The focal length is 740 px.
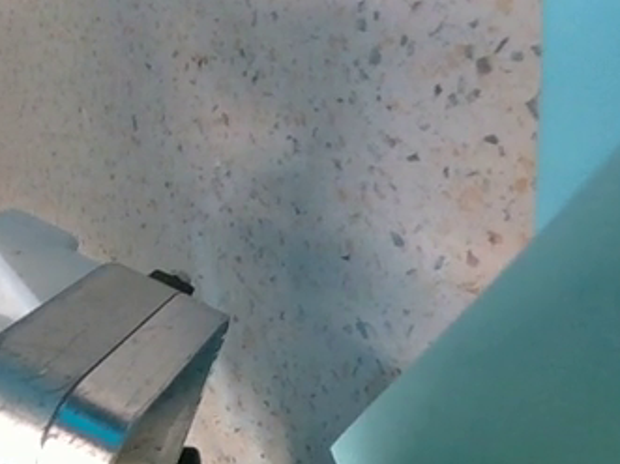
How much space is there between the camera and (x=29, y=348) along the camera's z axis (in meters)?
0.102

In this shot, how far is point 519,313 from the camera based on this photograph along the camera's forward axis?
0.267 ft

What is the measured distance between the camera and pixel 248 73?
0.187 m

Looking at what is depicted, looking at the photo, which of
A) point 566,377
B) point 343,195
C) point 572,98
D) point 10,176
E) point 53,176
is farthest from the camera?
point 10,176

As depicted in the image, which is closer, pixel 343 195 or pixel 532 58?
pixel 532 58

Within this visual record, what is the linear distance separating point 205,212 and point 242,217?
0.026 metres

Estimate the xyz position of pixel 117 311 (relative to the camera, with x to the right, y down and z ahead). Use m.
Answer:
(-0.029, 0.012, 0.115)

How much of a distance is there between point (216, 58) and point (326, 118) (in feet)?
0.177

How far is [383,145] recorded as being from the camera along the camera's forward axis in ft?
0.476

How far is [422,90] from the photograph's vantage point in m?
0.133

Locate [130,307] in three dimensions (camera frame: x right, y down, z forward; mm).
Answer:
(-28, 12, 117)

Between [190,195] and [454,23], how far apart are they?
128 mm

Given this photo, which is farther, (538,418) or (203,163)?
(203,163)

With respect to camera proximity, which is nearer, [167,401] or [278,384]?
[167,401]

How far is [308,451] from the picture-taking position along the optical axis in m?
0.198

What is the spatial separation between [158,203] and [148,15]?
0.061 meters

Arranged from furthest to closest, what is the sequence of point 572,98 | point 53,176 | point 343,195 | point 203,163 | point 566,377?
point 53,176 > point 203,163 > point 343,195 > point 572,98 > point 566,377

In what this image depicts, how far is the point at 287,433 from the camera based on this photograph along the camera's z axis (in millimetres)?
207

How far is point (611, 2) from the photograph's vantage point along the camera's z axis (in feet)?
0.318

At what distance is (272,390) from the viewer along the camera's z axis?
20.9 centimetres

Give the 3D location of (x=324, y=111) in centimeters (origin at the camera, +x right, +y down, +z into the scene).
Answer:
(0.4, -2.6, 16.0)
